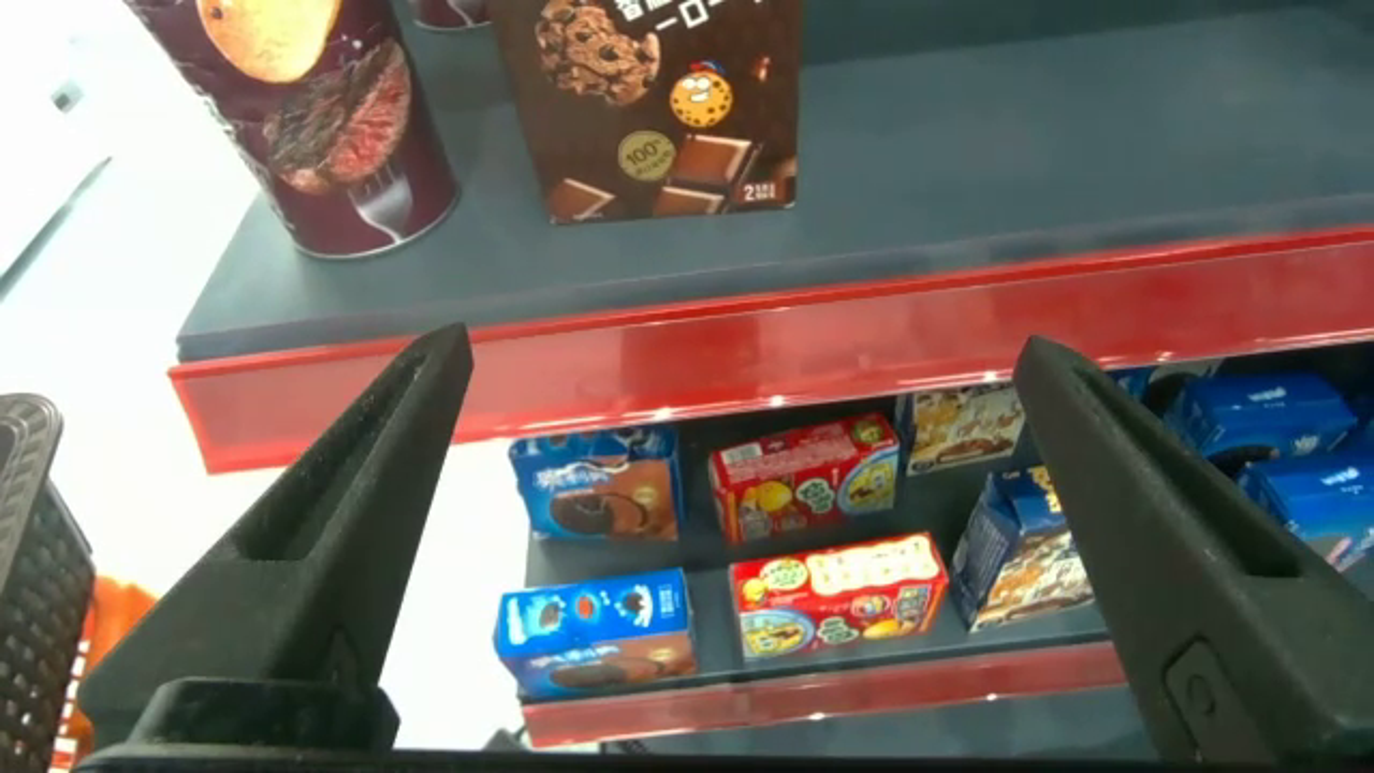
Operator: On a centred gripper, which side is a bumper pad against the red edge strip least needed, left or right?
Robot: Left.
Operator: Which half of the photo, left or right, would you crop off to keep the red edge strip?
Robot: Left.
